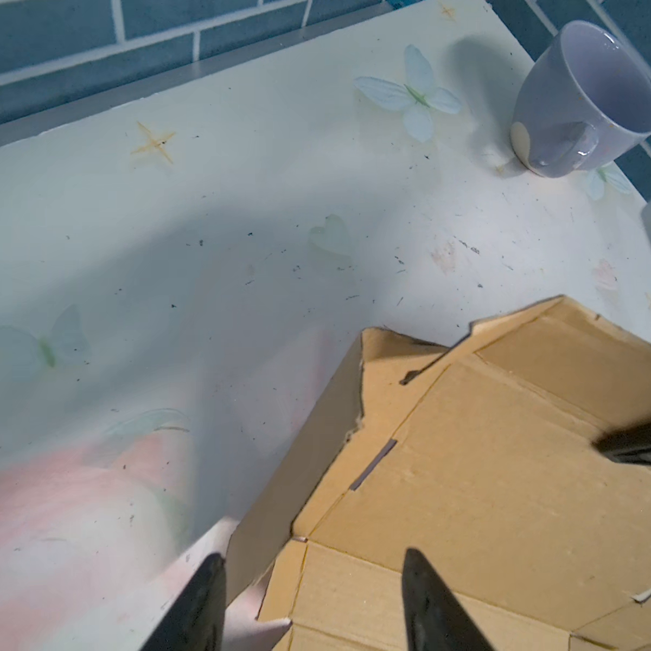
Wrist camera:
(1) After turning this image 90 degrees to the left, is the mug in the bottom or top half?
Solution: top
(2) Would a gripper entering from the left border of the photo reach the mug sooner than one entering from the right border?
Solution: no
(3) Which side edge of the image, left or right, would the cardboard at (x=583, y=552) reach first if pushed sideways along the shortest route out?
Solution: right
